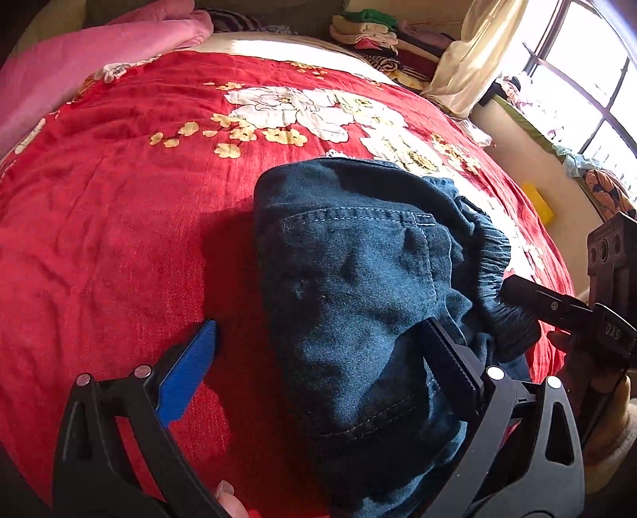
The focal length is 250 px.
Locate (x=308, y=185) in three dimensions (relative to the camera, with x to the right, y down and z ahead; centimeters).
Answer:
(-0.5, -3.4, 11.8)

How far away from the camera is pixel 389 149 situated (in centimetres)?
26.8

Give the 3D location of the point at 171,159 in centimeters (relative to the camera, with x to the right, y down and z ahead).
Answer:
(-11.8, -7.6, 16.3)

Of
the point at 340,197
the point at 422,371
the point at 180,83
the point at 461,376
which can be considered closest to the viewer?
the point at 461,376

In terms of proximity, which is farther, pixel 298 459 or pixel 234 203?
pixel 234 203

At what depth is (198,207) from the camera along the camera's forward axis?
0.145m

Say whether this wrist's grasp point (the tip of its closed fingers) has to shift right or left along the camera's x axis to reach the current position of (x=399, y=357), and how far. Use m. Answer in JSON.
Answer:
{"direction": "right", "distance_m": 0.033}

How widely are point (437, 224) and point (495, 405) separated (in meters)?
0.092

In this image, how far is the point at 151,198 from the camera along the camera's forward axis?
0.452 feet

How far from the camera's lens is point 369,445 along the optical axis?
0.231 ft

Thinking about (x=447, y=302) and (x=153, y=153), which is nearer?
(x=447, y=302)

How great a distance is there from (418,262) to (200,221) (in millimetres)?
125

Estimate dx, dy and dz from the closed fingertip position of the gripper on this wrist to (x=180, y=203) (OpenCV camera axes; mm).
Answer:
(-91, -69, 12)

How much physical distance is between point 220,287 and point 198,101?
0.229m

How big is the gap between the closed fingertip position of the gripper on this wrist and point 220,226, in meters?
0.079

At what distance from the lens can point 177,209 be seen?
0.139m

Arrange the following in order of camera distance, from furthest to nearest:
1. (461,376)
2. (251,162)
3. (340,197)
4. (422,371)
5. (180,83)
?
(180,83) → (251,162) → (340,197) → (422,371) → (461,376)

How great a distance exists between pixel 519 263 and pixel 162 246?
35.6 cm

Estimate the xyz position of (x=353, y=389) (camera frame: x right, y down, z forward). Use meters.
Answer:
(0.013, 0.048, 0.077)

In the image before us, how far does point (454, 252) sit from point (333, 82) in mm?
458

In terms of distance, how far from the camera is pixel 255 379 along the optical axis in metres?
0.099

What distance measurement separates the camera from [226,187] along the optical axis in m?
0.161

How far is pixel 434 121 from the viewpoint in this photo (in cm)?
43.8

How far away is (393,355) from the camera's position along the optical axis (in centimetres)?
8.7

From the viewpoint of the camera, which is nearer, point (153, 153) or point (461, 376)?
point (461, 376)

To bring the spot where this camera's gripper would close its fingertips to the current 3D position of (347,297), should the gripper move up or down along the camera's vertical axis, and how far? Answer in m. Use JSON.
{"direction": "up", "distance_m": 0.019}

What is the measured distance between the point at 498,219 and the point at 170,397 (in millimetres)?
372
